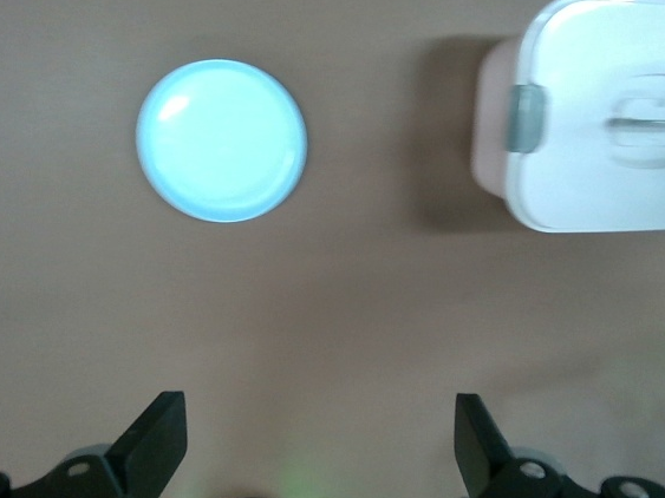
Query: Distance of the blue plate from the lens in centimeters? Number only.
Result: 54.1
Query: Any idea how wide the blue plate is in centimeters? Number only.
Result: 19.2
